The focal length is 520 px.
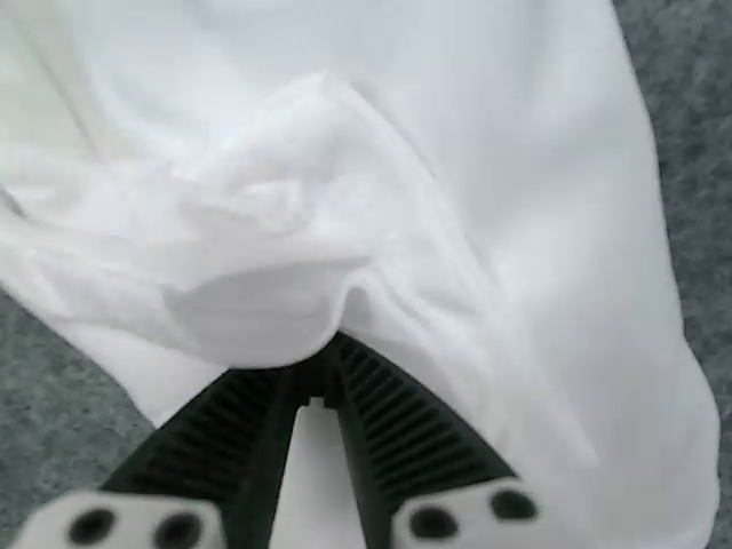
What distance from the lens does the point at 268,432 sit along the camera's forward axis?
95mm

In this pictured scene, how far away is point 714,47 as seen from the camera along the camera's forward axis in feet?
0.314

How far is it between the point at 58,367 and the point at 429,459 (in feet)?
0.317

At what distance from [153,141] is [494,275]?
0.254 ft

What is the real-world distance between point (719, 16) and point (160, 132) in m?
0.108

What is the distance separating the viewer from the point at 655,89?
0.327 ft

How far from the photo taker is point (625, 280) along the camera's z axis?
0.369ft

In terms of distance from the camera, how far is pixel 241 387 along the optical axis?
4.17 inches

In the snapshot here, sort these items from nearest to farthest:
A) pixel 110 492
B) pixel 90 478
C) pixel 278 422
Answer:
pixel 110 492 → pixel 278 422 → pixel 90 478

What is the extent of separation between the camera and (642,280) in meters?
0.112

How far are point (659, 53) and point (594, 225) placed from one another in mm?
34

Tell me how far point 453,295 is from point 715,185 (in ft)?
0.190

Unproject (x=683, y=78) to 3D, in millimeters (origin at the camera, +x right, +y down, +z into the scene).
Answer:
(61, -36, 98)

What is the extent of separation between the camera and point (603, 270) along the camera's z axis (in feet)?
0.366

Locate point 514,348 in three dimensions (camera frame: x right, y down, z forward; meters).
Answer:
(0.035, 0.018, 0.118)

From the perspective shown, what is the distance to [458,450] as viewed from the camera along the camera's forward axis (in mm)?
90

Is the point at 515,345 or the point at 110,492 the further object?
the point at 515,345

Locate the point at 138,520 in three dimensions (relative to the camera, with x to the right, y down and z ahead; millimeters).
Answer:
(-30, 34, 71)

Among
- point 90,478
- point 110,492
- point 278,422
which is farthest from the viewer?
point 90,478

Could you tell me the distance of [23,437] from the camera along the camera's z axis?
142 mm

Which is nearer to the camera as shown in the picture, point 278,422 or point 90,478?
point 278,422

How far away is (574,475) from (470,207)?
7.3cm

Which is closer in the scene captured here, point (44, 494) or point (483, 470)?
point (483, 470)
